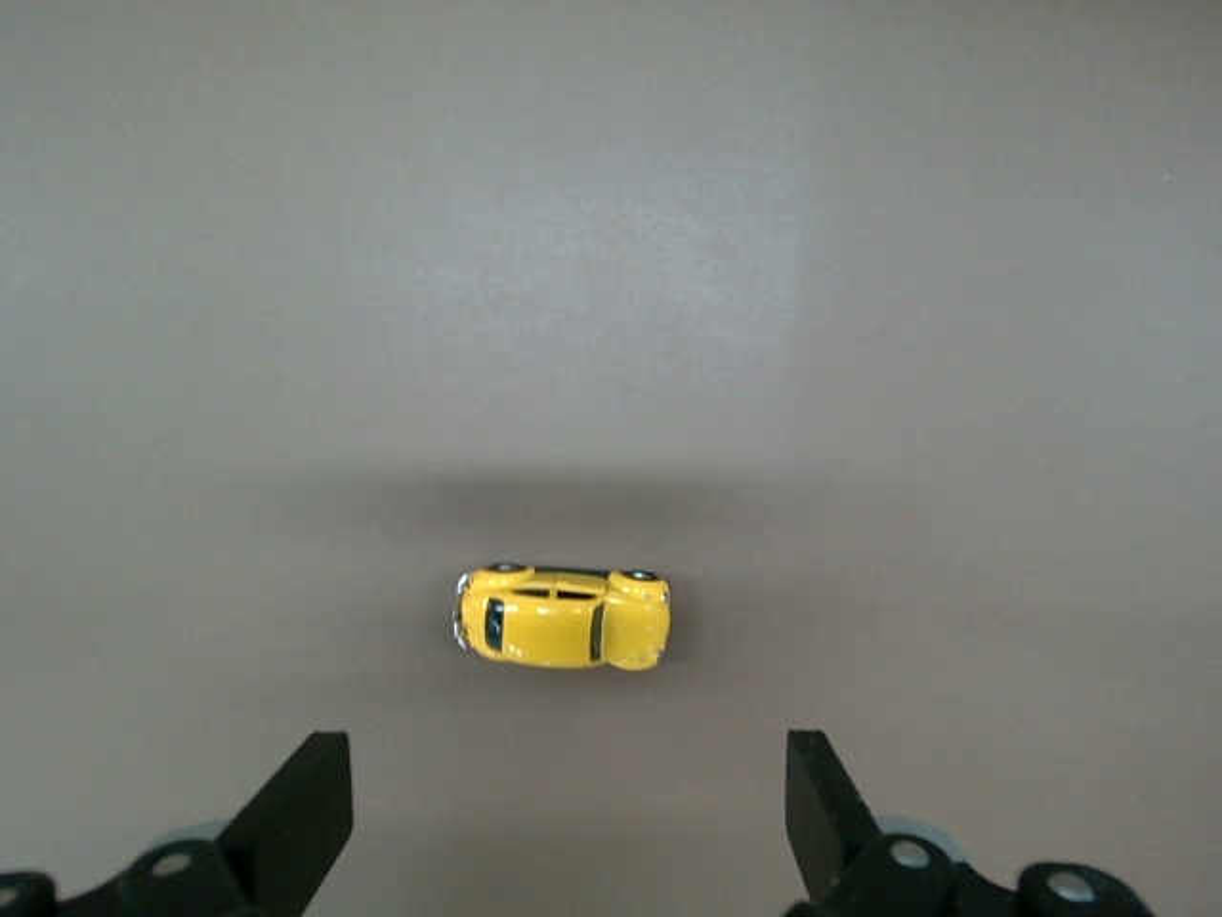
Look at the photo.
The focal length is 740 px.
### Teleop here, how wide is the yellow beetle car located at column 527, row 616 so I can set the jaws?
4.9 centimetres

